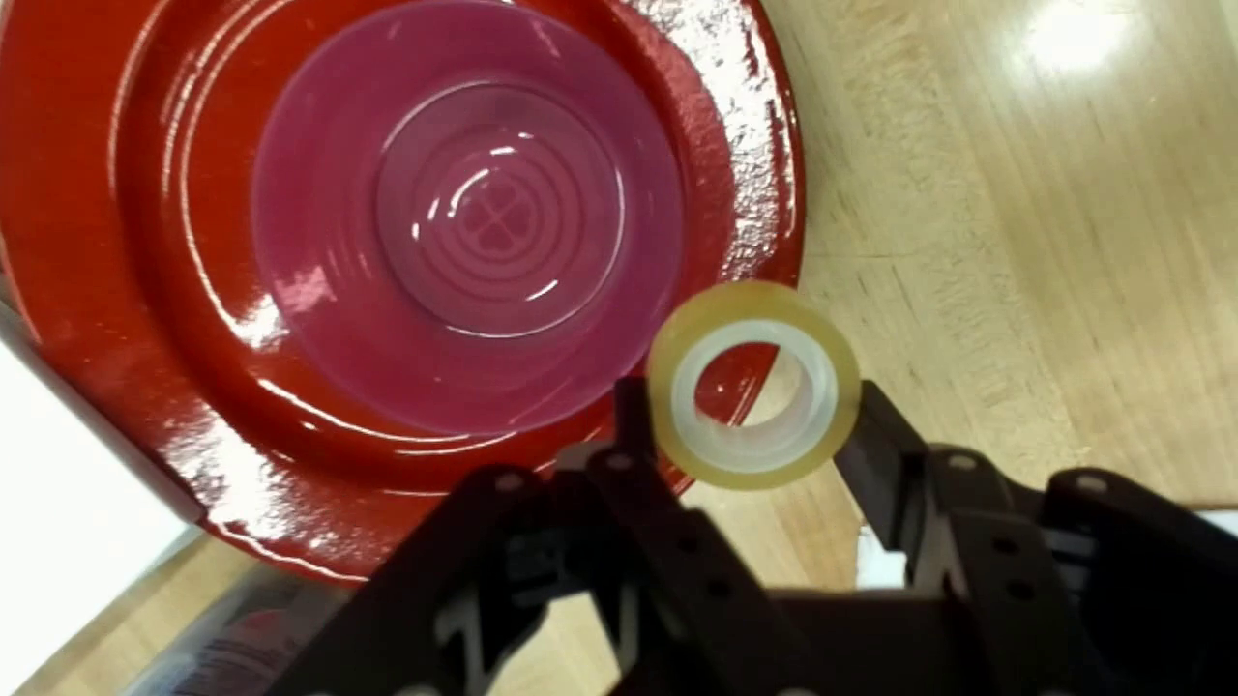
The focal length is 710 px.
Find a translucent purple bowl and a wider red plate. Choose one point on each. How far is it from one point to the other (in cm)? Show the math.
Translucent purple bowl: pixel (498, 222), depth: about 23.6 cm
Wider red plate: pixel (73, 222), depth: about 23.5 cm
Difference in the image plane: about 14.1 cm
Depth difference = 23.6 - 23.5 = 0.1 cm
Total distance = sqrt(difference in the image plane^2 + depth difference^2) = sqrt(14.1^2 + 0.1^2) = 14.1 cm
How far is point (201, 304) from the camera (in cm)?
25.1
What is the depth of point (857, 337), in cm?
24.4
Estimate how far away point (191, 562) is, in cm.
28.9
